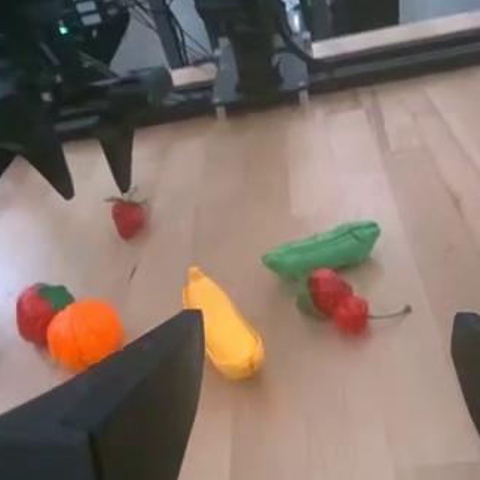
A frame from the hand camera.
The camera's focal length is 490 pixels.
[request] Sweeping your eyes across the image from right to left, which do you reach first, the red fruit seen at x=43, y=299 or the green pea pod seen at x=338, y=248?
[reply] the green pea pod
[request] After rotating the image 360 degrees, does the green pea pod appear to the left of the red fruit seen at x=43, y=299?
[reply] no
